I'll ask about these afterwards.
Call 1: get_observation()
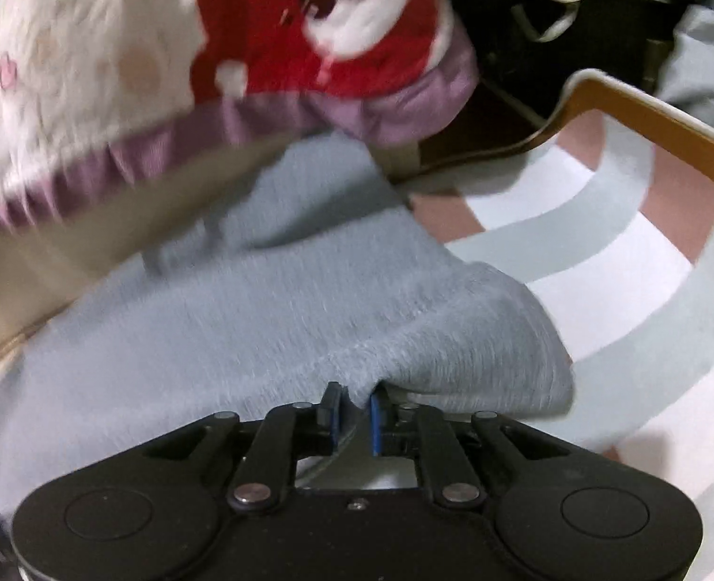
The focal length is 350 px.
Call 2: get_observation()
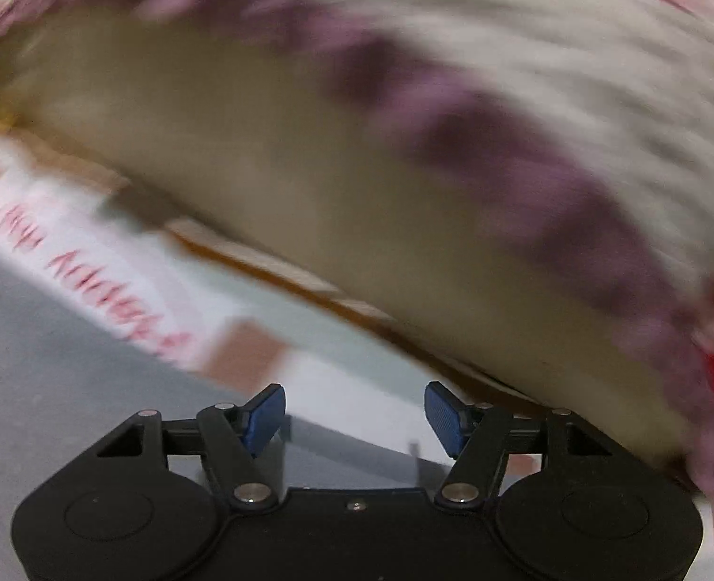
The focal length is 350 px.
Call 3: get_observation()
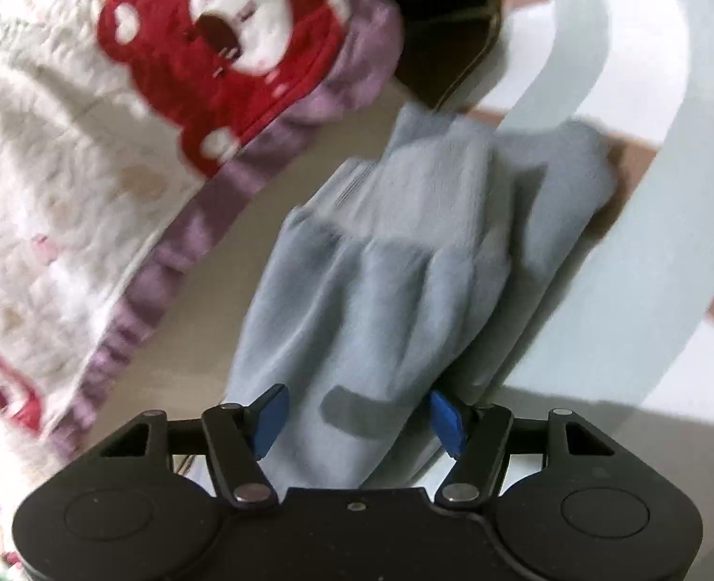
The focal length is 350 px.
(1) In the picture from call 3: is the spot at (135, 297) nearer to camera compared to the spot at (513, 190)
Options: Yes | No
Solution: No
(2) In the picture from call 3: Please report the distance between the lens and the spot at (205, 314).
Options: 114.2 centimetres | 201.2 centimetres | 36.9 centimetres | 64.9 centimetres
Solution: 36.9 centimetres
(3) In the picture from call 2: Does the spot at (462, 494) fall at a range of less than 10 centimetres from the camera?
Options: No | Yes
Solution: Yes
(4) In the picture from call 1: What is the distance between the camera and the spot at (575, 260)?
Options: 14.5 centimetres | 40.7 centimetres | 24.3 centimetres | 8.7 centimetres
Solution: 24.3 centimetres
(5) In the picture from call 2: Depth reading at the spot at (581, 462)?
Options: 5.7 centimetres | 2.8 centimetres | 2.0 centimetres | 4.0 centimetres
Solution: 5.7 centimetres
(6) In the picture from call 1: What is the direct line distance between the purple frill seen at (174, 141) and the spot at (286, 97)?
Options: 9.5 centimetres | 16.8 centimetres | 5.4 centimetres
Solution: 9.5 centimetres
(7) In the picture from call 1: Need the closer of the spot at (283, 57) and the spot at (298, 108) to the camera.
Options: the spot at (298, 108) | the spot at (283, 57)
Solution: the spot at (283, 57)
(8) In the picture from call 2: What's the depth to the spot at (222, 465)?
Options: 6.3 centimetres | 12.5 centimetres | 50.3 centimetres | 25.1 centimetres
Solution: 6.3 centimetres
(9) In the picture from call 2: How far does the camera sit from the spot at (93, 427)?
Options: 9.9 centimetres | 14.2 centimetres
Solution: 14.2 centimetres
